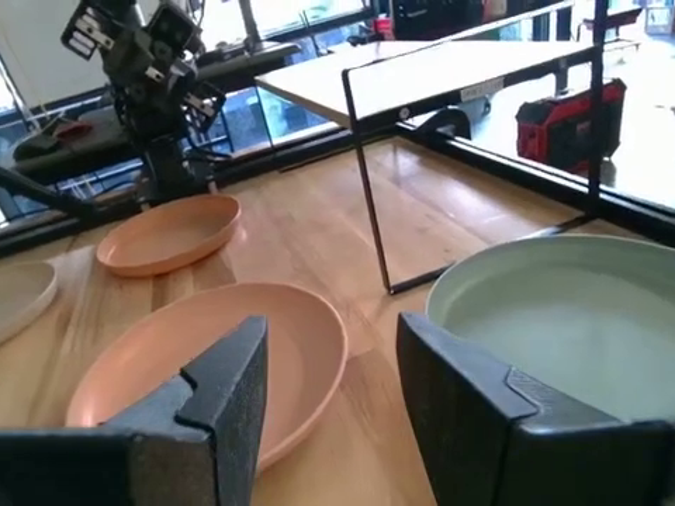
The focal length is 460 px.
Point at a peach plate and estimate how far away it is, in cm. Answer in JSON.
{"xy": [180, 231], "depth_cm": 60.8}
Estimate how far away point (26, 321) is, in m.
0.481
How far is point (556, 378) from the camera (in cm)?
26.9
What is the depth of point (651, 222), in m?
0.357
